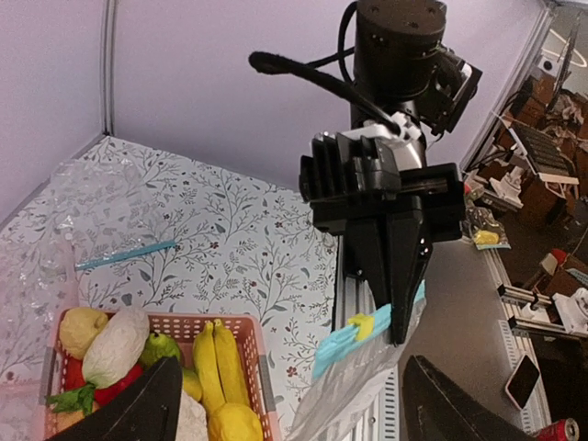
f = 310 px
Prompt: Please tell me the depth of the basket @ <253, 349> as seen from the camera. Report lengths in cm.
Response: Looks like 41.4 cm.

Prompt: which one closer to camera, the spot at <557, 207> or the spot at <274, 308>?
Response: I'd say the spot at <274, 308>.

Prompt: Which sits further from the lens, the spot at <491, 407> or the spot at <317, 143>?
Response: The farther one is the spot at <491, 407>.

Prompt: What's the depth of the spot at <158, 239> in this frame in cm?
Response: The spot at <158, 239> sits about 58.6 cm away.

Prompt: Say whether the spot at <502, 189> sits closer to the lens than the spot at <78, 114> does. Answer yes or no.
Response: No.

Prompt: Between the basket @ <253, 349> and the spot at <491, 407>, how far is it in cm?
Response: roughly 51.0 cm

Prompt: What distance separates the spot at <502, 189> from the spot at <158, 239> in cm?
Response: 136.0 cm or so.

